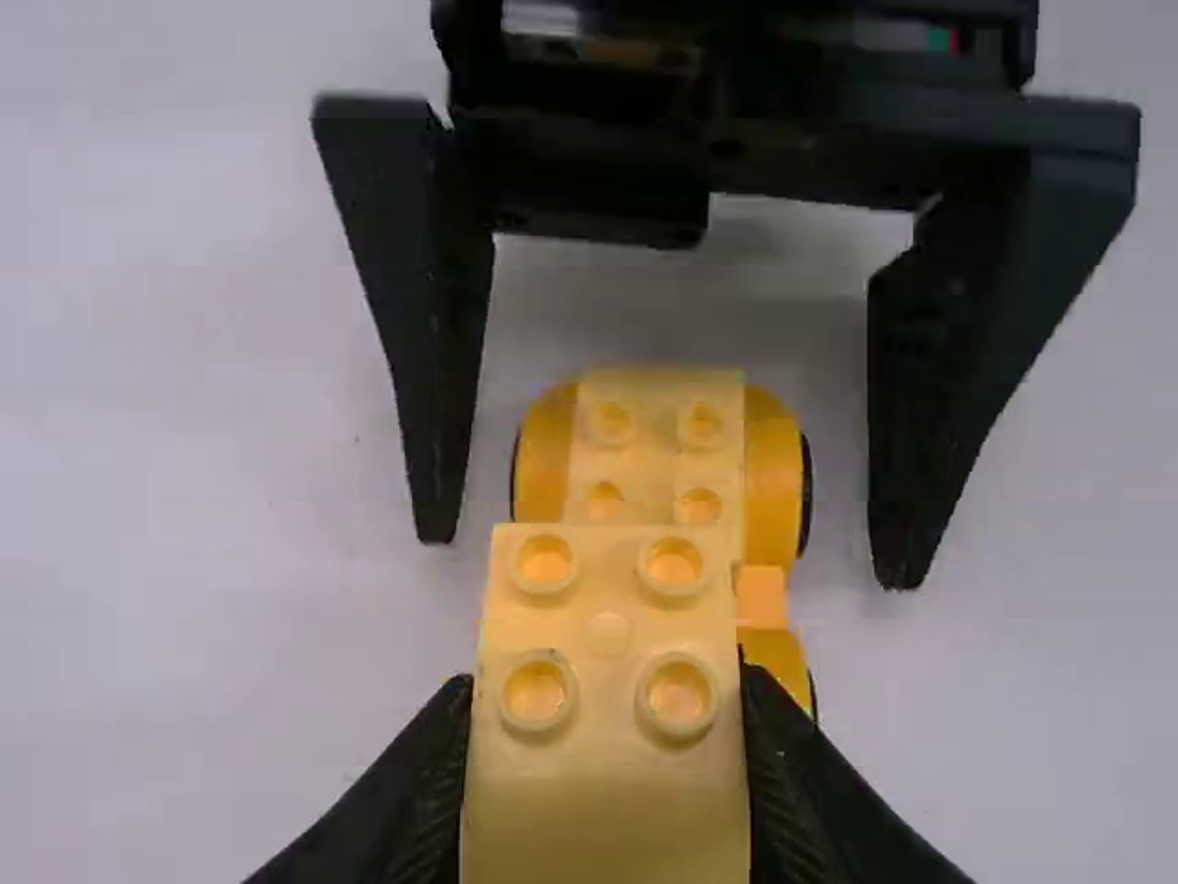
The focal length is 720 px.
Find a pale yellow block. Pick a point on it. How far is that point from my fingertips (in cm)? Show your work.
Where the fingertips would meet: pixel (608, 710), depth ≈ 9.5 cm
Pale yellow block: pixel (608, 741), depth ≈ 8.2 cm
Forward = object depth - fingertip depth = 8.2 - 9.5 = -1.3 cm
Right of the fingertips ≈ 0.0 cm
Down from the fingertips ≈ -0.1 cm
Straight-line distance = √(forward² + right² + down²) = √((-1.3)² + 0.0² + (-0.1)²) = 1.3 cm
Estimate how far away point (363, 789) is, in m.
0.064
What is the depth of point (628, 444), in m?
0.130
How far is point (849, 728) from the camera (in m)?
0.145
